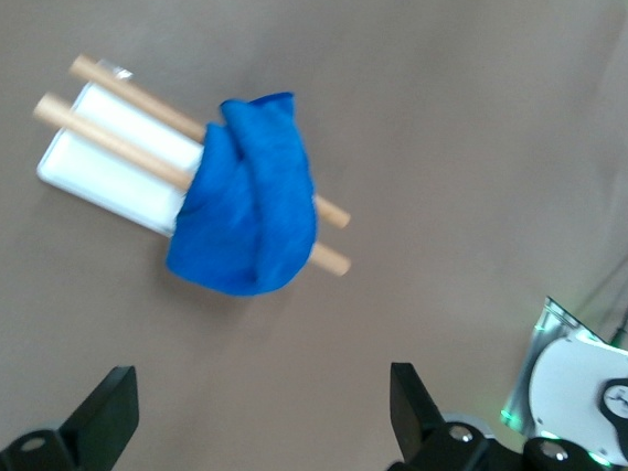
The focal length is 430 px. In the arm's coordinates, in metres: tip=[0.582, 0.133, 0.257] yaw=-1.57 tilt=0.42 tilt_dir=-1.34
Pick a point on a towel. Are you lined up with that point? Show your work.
Towel: at (243, 238)
Spot straight below the gripper: (172, 280)
Error right in the picture ≈ 0.031 m
Error up in the picture ≈ 0.044 m
Picture right, in the arm's axes = (cos(yaw), sin(yaw)) = (cos(-1.57), sin(-1.57)) = (0.001, -1.000)
Picture up, in the arm's axes = (-sin(yaw), cos(yaw)) = (1.000, 0.001)
Move = error right × picture right + error up × picture up = 0.031 × (0.001, -1.000) + 0.044 × (1.000, 0.001) = (0.044, -0.031) m
New position = tip + move = (0.582, 0.133) + (0.044, -0.031) = (0.626, 0.102) m
Length of the move = √(0.044² + (-0.031)²) = 0.054 m
Lined up (within 0.02 m)? 0.054 ≥ 0.02, so no
